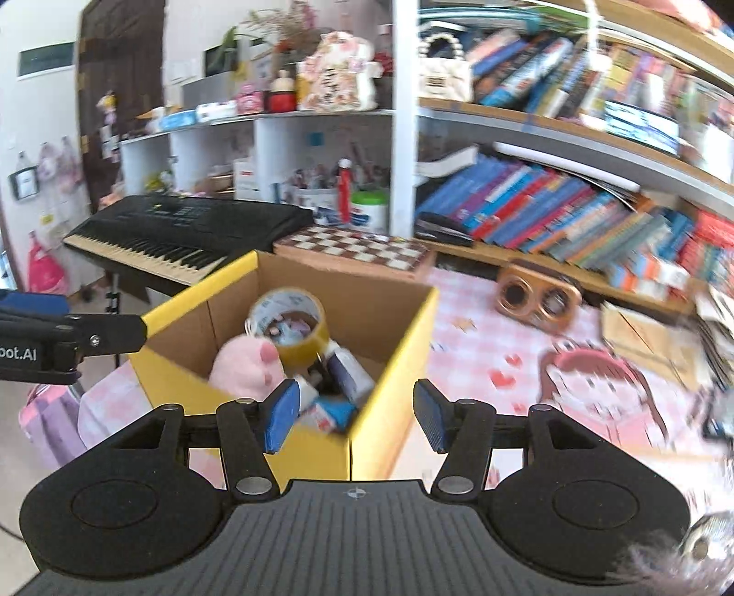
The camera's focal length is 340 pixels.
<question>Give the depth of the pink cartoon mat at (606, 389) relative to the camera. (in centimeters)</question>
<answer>35.6 cm</answer>
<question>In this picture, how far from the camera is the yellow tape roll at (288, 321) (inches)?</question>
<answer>16.5 in</answer>
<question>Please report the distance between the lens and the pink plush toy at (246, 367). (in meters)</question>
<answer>0.302 m</answer>
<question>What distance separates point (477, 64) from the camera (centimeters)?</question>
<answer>50.2 cm</answer>
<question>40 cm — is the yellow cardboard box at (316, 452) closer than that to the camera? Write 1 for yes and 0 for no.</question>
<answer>1</answer>
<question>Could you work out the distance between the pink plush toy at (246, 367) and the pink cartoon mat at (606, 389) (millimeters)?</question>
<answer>442 mm</answer>
